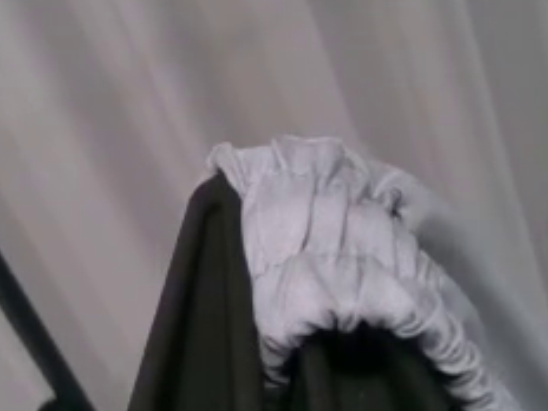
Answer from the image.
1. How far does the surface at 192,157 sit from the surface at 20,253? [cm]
Around 33.0 centimetres, point to point.
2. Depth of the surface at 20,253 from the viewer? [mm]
The depth is 1219 millimetres.
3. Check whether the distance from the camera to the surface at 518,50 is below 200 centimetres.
yes
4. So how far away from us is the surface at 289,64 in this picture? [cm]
Looks like 117.7 centimetres.
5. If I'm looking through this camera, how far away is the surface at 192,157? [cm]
About 117.9 centimetres from the camera.
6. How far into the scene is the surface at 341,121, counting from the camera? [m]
Roughly 1.215 metres.
